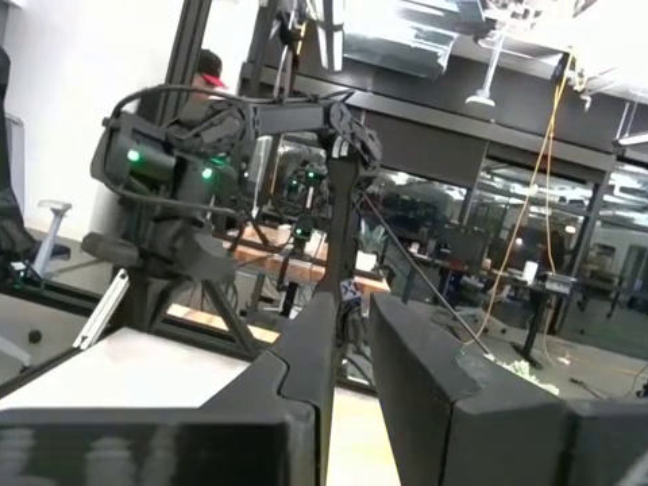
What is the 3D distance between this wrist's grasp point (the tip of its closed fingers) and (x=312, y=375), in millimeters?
44

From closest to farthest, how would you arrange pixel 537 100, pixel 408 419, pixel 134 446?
pixel 134 446, pixel 408 419, pixel 537 100

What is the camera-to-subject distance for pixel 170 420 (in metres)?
0.035

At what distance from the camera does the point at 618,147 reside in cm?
349.8

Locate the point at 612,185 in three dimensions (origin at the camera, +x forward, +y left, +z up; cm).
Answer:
(356.0, -235.4, 46.8)

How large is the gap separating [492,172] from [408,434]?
3737 mm

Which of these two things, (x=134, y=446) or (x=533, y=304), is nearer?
(x=134, y=446)

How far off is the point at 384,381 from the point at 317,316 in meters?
0.021

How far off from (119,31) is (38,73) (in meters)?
0.587

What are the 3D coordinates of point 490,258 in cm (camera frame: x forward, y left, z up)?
(358.2, -136.5, -12.7)

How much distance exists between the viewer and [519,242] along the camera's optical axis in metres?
3.587

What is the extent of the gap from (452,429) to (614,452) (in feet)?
0.089

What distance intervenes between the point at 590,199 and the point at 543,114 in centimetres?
81.6

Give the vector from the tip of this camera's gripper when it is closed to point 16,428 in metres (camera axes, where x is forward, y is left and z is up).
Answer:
(-0.074, 0.034, 0.004)

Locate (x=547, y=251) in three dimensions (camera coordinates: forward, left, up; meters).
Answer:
(3.604, -1.844, -0.073)

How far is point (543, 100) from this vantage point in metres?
3.418

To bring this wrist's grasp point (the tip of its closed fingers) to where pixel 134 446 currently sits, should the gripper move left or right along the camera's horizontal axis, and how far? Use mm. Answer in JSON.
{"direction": "left", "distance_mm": 25}

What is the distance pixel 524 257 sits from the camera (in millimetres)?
3608

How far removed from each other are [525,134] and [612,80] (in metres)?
0.728

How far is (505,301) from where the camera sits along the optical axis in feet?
11.884

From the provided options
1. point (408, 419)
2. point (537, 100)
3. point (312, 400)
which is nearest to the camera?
point (312, 400)

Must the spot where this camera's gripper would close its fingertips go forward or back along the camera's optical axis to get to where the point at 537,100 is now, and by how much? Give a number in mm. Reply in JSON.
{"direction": "forward", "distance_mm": 3307}

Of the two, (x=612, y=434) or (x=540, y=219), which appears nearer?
(x=612, y=434)

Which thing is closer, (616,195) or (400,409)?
(400,409)

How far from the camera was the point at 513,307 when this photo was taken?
3643mm

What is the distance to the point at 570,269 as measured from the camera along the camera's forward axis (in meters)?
3.606

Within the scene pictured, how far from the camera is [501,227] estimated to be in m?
3.573
